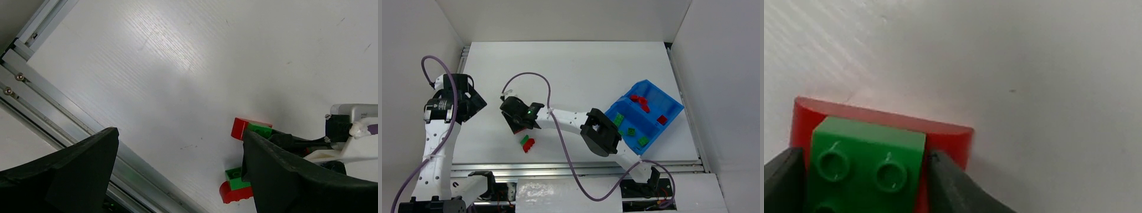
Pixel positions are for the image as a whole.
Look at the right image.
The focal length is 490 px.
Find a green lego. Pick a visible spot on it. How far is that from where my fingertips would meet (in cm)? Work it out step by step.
Where the fingertips would meet: pixel (864, 161), depth: about 14.9 cm
Green lego: pixel (864, 202), depth: about 13.5 cm
Ahead = object depth - fingertip depth = 13.5 - 14.9 = -1.4 cm
Right of the fingertips: about 0.1 cm
Down from the fingertips: about 0.9 cm
Total distance = sqrt(ahead^2 + right^2 + down^2) = sqrt((-1.4)^2 + 0.1^2 + 0.9^2) = 1.7 cm
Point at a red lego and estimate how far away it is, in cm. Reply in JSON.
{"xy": [947, 137], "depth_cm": 15.4}
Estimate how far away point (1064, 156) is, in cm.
16.6
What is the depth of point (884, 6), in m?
0.164
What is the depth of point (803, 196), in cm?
14.3
